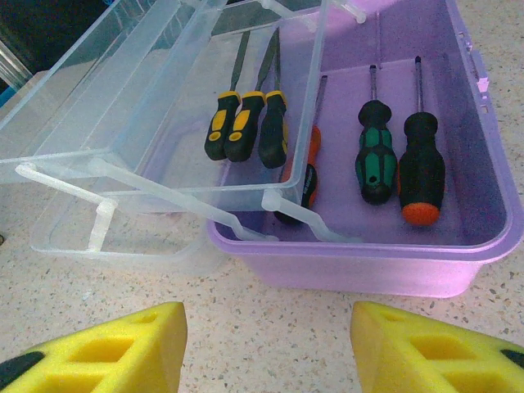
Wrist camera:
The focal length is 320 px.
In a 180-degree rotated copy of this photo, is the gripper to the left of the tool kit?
Yes
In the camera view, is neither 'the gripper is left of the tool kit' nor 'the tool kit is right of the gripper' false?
No
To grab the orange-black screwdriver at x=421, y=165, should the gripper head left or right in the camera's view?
Right
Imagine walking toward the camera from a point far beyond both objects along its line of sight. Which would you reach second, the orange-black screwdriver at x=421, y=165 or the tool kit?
The orange-black screwdriver
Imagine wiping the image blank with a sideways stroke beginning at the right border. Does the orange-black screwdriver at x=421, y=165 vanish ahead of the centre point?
Yes
